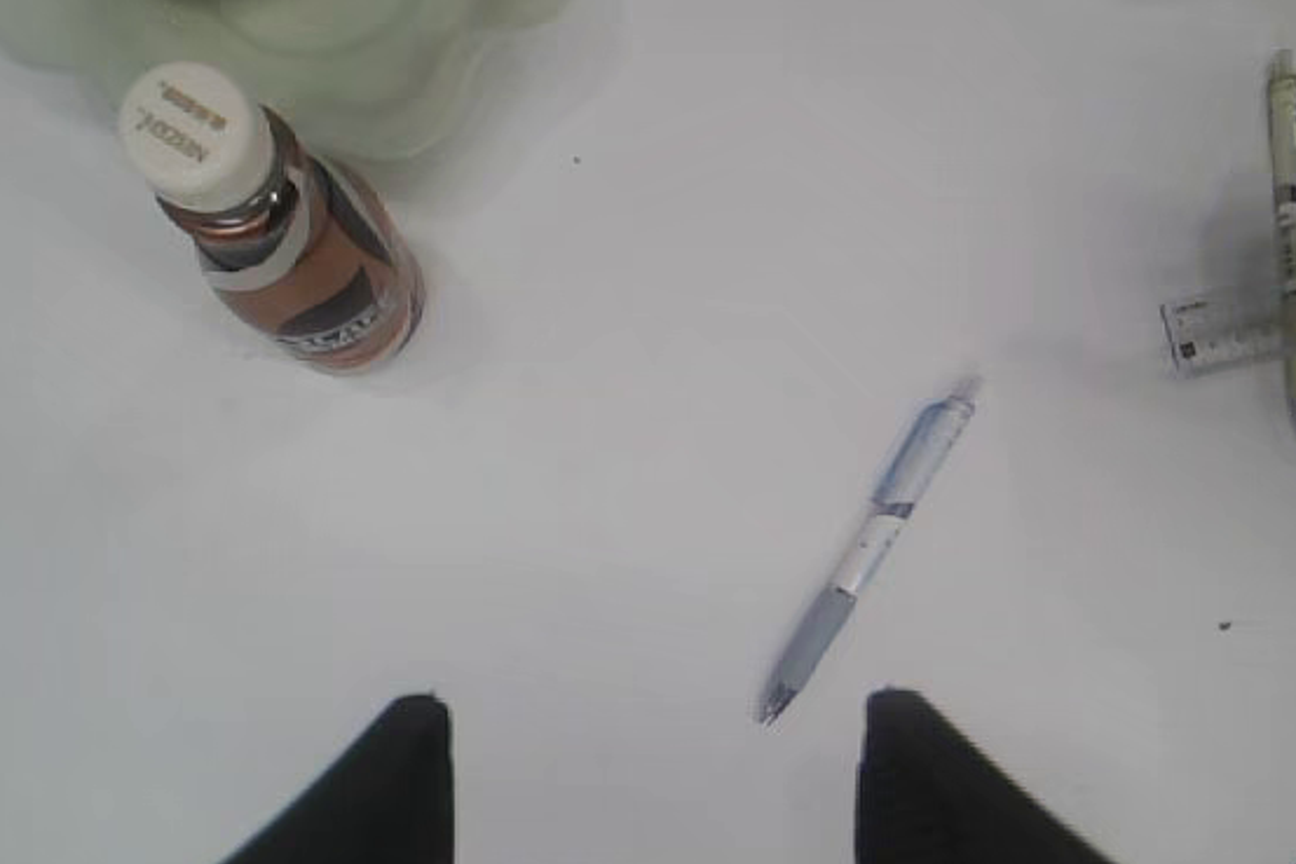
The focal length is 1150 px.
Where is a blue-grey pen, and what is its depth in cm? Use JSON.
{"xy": [943, 422], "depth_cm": 42.1}
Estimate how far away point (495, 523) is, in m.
0.423
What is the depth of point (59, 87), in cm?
43.7
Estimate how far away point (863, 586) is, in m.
0.416
